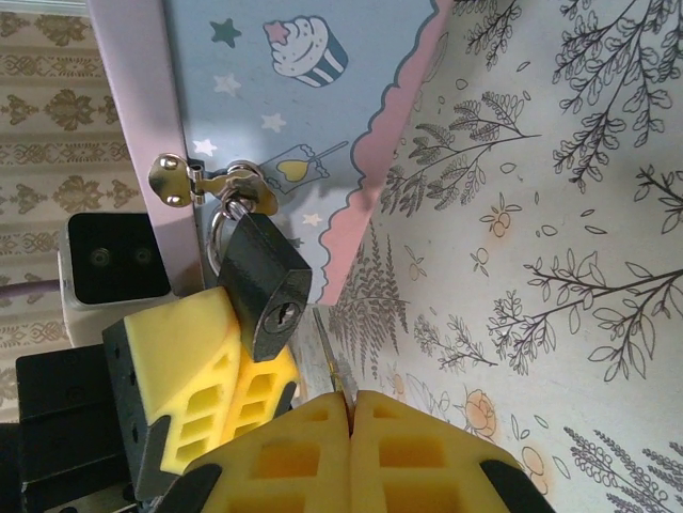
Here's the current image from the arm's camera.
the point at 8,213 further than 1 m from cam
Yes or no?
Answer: no
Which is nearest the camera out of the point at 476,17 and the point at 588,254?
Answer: point at 588,254
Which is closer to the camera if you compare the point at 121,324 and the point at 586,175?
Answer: point at 586,175
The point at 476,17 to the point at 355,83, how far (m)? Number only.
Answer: 0.053
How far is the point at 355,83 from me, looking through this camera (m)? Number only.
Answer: 0.106
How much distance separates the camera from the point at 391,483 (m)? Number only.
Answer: 0.059
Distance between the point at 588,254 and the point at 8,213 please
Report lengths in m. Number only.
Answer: 0.803
